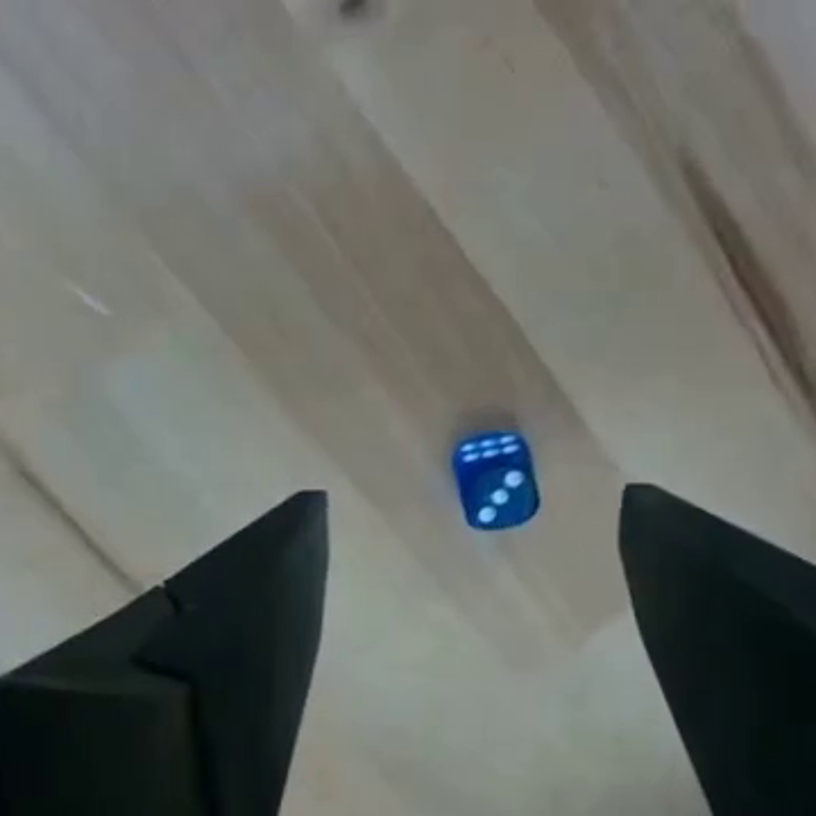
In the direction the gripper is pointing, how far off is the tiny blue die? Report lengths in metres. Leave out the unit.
0.021
